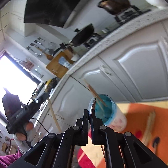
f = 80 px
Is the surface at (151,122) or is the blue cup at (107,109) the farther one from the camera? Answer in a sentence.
Ranking the surface at (151,122) and the blue cup at (107,109) by depth, the farther comes out as the blue cup at (107,109).
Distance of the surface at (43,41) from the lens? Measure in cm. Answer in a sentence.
In camera coordinates, the surface at (43,41) has a depth of 103.0 cm.
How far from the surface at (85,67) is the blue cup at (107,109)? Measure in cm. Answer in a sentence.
From the blue cup at (107,109) to the surface at (85,67) it is 41.7 cm.
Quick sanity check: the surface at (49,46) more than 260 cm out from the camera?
no
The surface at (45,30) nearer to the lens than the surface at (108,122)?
no
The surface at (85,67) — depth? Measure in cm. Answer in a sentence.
From the lens, the surface at (85,67) is about 62.6 cm away.
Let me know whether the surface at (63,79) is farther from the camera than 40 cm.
yes
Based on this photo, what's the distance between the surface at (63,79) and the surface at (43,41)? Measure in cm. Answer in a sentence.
Taking depth into account, the surface at (63,79) and the surface at (43,41) are 82.3 cm apart.
